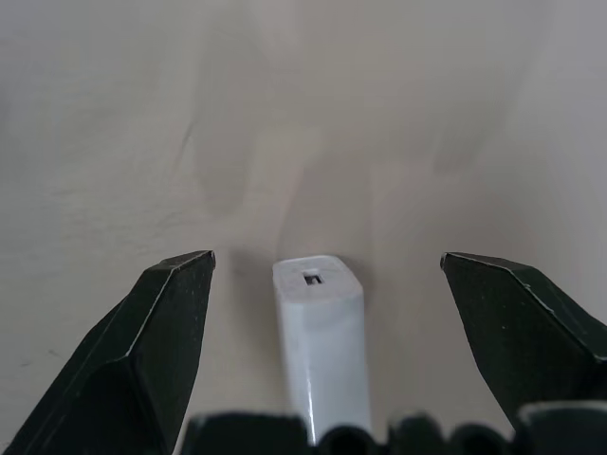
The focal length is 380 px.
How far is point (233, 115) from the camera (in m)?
0.109
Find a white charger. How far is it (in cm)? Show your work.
Location: (321, 328)
Edge pixels: (283, 353), (364, 343)
Size in pixels = sqrt((364 - 283)^2 + (353 - 343)^2) = 82 px
Physical size ≈ 2.1 cm
Distance from the camera = focal length * physical size / size in pixels = 380 * 2.1 / 82 = 9.7 cm
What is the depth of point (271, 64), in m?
0.107
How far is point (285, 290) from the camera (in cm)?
9.7
